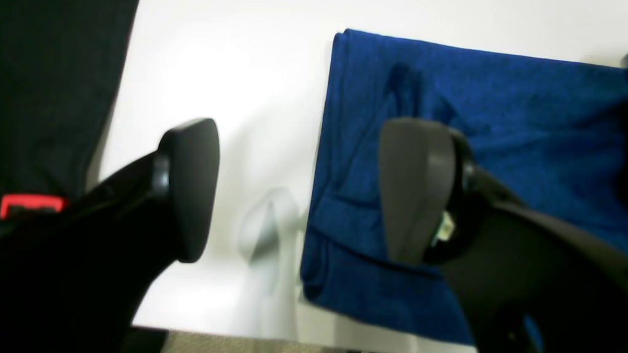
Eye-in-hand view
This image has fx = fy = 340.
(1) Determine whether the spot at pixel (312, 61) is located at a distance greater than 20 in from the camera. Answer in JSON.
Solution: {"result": false}
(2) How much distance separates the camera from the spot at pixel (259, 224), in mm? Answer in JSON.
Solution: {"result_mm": 185}
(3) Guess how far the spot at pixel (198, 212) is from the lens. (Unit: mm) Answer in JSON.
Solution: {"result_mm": 94}
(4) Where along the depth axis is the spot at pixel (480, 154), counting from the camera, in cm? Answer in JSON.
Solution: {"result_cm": 19.3}
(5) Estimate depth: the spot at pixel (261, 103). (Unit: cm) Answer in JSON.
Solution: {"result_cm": 19.0}
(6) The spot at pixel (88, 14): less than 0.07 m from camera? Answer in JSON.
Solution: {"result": false}
